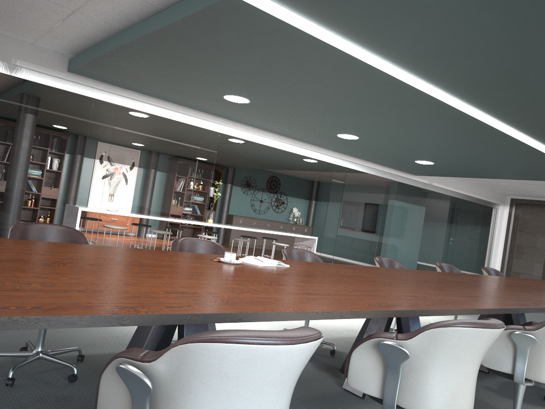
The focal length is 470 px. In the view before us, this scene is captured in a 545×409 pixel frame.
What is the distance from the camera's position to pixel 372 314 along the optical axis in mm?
1833

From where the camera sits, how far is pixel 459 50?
2526mm

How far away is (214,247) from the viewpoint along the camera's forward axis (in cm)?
333

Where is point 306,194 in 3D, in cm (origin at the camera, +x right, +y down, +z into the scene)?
(105, -32, 1464)

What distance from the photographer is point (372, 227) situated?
761 centimetres

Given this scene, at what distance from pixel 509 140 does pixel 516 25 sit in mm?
2517

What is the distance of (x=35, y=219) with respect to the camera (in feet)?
14.6

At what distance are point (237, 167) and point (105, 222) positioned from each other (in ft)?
23.6

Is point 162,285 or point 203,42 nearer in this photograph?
point 162,285

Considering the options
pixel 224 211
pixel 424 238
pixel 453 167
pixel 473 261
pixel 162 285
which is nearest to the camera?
pixel 162 285

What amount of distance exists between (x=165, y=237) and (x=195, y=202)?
0.54m

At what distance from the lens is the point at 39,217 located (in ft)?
14.7

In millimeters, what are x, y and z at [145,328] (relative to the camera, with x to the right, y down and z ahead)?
(-531, 518, 1974)

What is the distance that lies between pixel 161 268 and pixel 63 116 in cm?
312

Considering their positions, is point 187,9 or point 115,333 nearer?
point 187,9

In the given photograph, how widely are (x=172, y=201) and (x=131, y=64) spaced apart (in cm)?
188

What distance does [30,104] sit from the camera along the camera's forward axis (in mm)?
4350

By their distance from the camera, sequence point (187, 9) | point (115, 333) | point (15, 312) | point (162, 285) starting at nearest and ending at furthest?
point (15, 312)
point (162, 285)
point (187, 9)
point (115, 333)

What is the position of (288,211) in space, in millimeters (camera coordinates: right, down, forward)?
(473, 201, 14225)

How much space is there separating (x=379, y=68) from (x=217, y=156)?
7.24m

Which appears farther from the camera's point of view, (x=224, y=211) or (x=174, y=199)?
(x=224, y=211)

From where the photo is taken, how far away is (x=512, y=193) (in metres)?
9.74

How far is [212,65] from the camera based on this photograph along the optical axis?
3489mm
